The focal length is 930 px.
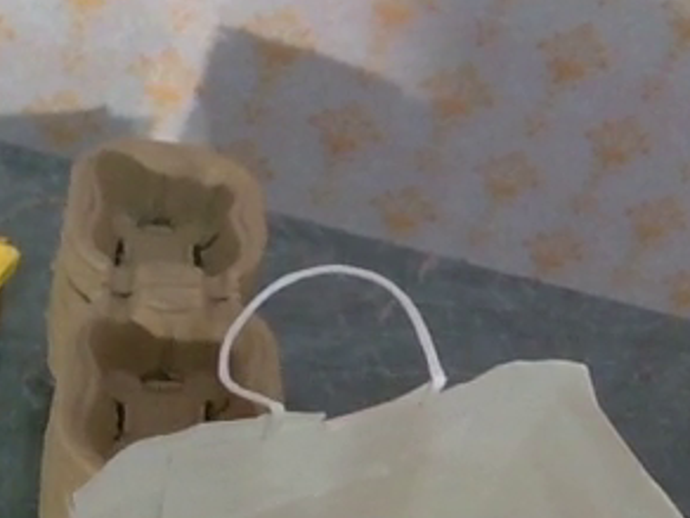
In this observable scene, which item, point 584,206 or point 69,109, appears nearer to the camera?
point 69,109

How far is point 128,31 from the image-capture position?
69.0 cm

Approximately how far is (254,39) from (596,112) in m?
0.274

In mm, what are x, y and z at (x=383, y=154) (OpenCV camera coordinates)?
(33, -86, 758)

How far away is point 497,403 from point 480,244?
0.456 m

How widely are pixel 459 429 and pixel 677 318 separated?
0.559 m

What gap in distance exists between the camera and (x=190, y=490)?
1.048 ft

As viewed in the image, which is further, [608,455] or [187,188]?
[187,188]

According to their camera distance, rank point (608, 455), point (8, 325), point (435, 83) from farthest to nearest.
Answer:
point (435, 83)
point (8, 325)
point (608, 455)

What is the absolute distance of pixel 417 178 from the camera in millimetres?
772

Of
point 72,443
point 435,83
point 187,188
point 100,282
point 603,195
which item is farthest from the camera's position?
point 603,195

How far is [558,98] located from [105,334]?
405 mm

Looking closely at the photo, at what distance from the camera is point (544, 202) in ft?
2.578

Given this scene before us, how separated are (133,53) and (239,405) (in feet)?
1.098

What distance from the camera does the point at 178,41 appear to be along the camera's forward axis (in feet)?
2.278

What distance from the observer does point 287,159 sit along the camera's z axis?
0.763 metres

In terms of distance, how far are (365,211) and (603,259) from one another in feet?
0.727

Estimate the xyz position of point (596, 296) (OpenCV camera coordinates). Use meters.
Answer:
(0.234, 0.035, 0.852)

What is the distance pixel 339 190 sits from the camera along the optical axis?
78.3 cm

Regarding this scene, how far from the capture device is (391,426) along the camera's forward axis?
1.145 ft

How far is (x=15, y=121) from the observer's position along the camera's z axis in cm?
74.8

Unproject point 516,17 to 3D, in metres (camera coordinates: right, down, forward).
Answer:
(0.126, -0.178, 0.668)

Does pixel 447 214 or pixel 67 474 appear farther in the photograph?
pixel 447 214
